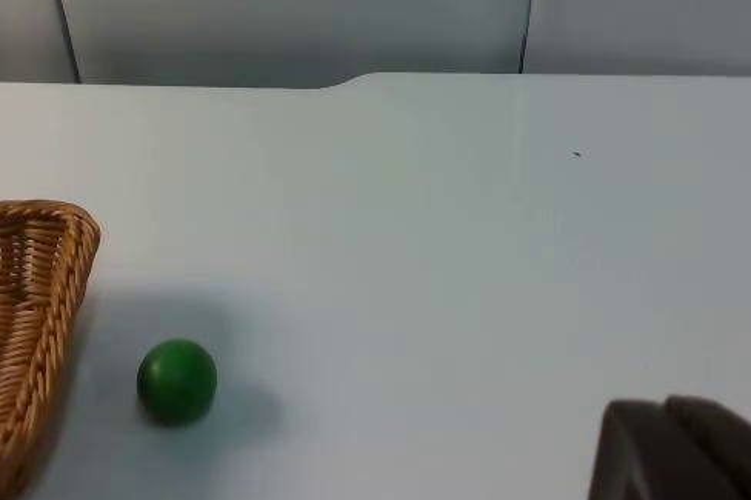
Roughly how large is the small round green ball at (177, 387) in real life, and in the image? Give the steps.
Real size ~ 4.8 cm
Endpoints: (177, 339), (177, 428)
Size in pixels = 428 - 339 = 89 px
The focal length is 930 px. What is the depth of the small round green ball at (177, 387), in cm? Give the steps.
Depth = focal length * real size / size in pixels = 930 * 4.8 / 89 = 50.2 cm
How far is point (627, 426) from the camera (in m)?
0.11
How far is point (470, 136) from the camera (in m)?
0.72
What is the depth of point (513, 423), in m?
0.51
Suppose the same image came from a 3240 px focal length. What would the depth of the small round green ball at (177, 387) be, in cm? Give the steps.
Depth = focal length * real size / size in pixels = 3240 * 4.8 / 89 = 174.7 cm
